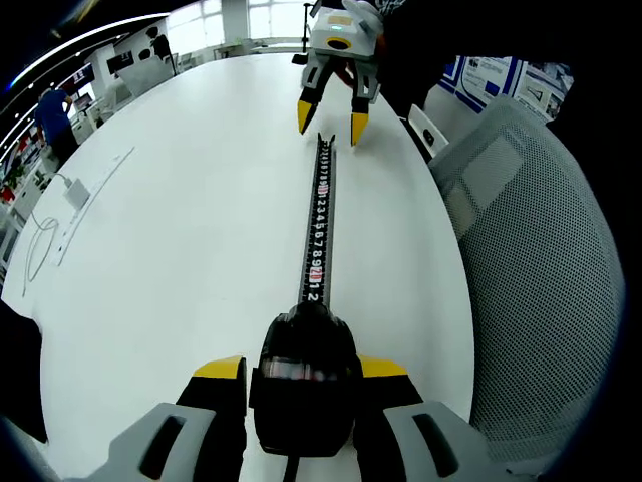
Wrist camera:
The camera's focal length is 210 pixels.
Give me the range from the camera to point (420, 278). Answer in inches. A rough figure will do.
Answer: Approximately 7 inches.
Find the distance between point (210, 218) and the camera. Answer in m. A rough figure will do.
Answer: Approximately 0.21 metres.
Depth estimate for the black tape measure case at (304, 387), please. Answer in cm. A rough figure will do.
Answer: Looks like 7 centimetres.
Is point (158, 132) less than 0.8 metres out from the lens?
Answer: Yes
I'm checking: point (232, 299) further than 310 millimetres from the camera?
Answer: No
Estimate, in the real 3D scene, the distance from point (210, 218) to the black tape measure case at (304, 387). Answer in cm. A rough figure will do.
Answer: Best guess: 20 centimetres.
